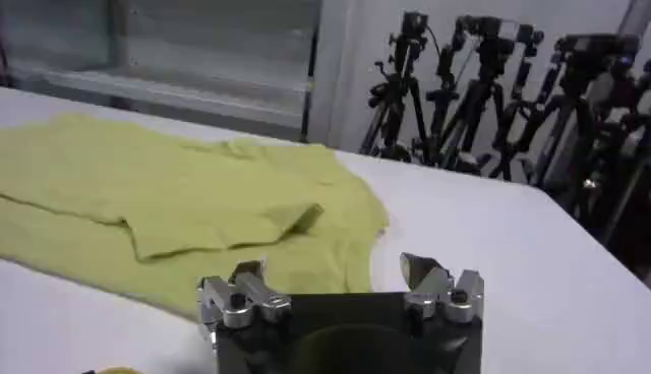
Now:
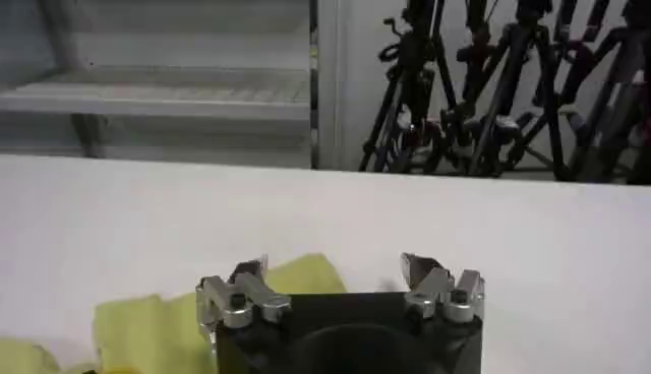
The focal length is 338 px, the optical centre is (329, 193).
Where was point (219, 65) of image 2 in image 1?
[239, 79]
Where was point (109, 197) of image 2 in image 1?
[150, 132]
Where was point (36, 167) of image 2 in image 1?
[103, 112]
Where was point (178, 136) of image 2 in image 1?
hidden
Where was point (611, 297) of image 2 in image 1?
[429, 212]
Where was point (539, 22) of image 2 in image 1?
[496, 81]
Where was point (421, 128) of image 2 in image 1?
[391, 149]
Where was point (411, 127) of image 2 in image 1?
[384, 147]
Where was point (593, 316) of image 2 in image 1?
[412, 216]
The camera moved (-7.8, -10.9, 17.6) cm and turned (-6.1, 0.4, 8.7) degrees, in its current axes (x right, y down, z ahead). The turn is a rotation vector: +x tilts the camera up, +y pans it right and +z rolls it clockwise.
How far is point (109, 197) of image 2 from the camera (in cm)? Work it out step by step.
Same point in image 1: (150, 132)
Lens distortion: small
With the camera's turn undone = (150, 132) rotated by (6.1, -0.4, -8.7) degrees = (133, 123)
Parallax in y = 123 - 197 = -74 px
Pixels from centre = 123 - 193 = -70 px
Depth = (focal length * move down - pixels from centre * move ahead) / parallax = (338 * (-10.9) - (-70) * 17.6) / (-74) = (-3684.2 - (-1232)) / (-74) = -2452.2 / (-74) = 33.1 cm
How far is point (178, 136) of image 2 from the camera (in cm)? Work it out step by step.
Same point in image 1: hidden, so can't triangulate
Depth ~ 126.2 cm
